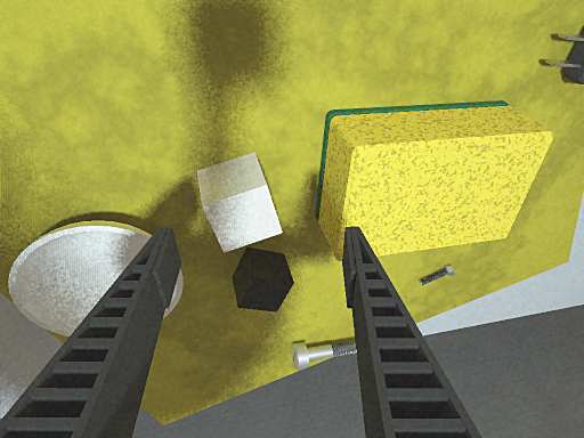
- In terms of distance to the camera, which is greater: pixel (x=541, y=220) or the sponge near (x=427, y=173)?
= pixel (x=541, y=220)
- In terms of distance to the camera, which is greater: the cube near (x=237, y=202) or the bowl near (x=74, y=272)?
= bowl
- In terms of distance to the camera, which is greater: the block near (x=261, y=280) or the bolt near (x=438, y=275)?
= bolt
